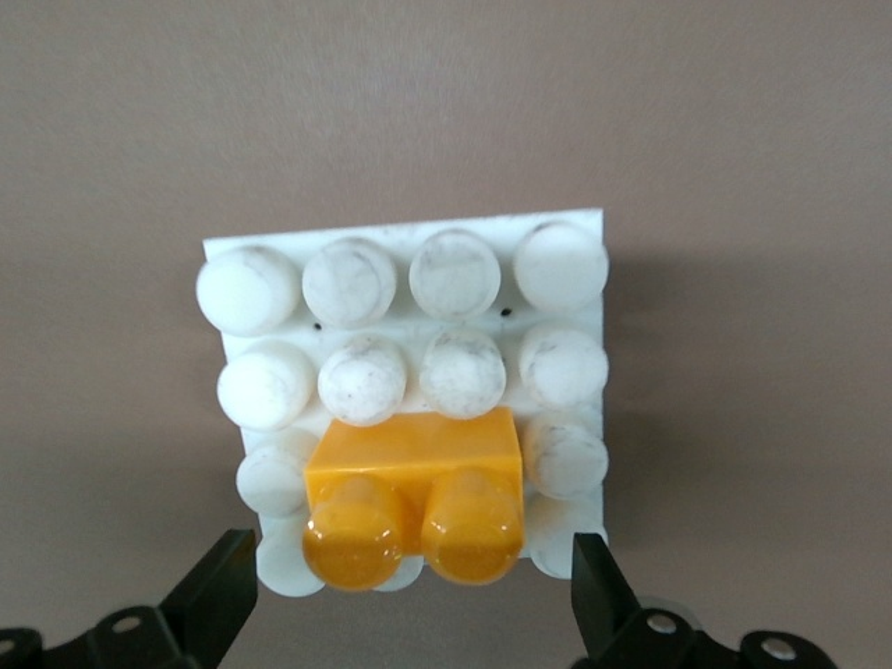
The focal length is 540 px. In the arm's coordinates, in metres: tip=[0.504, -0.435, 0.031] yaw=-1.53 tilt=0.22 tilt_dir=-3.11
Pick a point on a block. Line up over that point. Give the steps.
Block: at (414, 492)
Spot straight below the gripper: (416, 544)
Gap right in the image ≈ 0.000 m
Gap up in the image ≈ 0.021 m
Image right, in the arm's axes = (cos(yaw), sin(yaw)) = (cos(-1.53), sin(-1.53)) = (0.041, -0.999)
Image up, in the arm's axes = (-sin(yaw), cos(yaw)) = (0.999, 0.041)
Move = gap right * image right + gap up * image up = 0.000 * (0.041, -0.999) + 0.021 * (0.999, 0.041) = (0.021, 0.001) m
Goal = tip + move = (0.504, -0.435) + (0.021, 0.001) = (0.525, -0.434) m
Distance to move = sqrt(0.021^2 + 0.001^2) = 0.021 m
Already lined up (within 0.02 m)? 0.021 >= 0.02, so no
